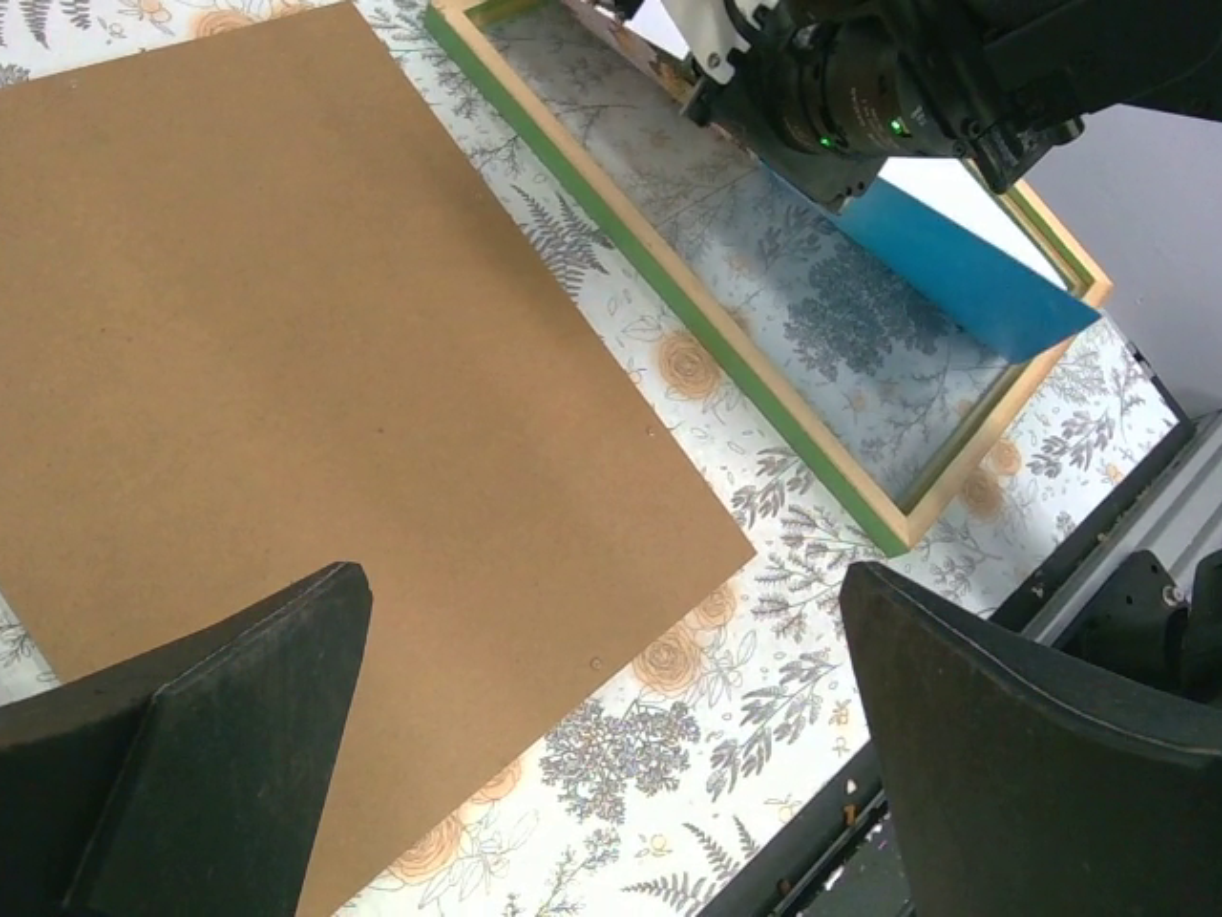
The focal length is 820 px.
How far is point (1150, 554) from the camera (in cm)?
57.8
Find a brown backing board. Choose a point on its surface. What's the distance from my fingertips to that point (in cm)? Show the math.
Where the fingertips would meet: pixel (608, 571), depth: about 14.9 cm
Brown backing board: pixel (231, 362), depth: about 39.5 cm
Ahead = object depth - fingertip depth = 39.5 - 14.9 = 24.6 cm
Right of the fingertips: about -18.6 cm
Down from the fingertips: about -7.0 cm
Straight-line distance = sqrt(ahead^2 + right^2 + down^2) = sqrt(24.6^2 + (-18.6)^2 + (-7.0)^2) = 31.6 cm
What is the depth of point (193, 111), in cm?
42.9
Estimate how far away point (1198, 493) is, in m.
0.631
